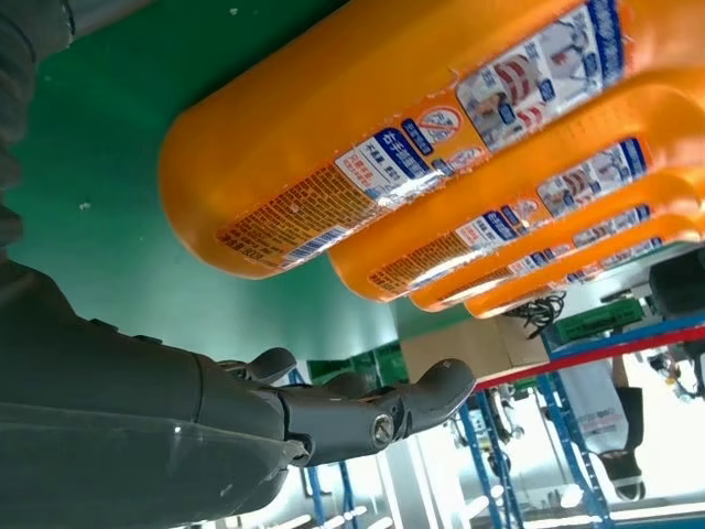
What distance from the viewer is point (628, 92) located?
0.700ft

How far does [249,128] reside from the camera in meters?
0.178

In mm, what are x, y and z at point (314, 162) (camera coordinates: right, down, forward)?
(-14, -37, 175)

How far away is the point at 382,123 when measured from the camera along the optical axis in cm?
16.6

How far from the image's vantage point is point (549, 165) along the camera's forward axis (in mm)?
238

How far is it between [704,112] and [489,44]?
134 mm

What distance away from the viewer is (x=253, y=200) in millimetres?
185

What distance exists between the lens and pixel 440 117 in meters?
0.167

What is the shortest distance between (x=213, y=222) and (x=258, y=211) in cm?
2.0

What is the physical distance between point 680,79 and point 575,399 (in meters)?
2.947

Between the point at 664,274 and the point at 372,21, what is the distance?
91.7 centimetres

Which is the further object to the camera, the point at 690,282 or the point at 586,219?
the point at 690,282

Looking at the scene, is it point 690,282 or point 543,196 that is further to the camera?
point 690,282

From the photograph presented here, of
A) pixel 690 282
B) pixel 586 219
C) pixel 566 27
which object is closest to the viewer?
pixel 566 27

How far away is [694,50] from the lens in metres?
0.170

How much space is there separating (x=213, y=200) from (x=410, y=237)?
122 mm

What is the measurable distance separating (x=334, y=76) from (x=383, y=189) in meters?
0.047

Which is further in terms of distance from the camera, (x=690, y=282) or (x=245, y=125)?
(x=690, y=282)

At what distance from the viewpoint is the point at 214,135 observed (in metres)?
0.185

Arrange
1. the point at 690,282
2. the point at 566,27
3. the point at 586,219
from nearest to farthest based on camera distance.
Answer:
the point at 566,27, the point at 586,219, the point at 690,282

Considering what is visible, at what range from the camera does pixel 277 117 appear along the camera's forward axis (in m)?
0.173

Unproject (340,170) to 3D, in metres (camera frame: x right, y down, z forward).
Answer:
(-0.004, -0.035, 0.178)

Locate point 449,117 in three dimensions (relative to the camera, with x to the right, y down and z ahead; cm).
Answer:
(3.4, -5.2, 16.7)
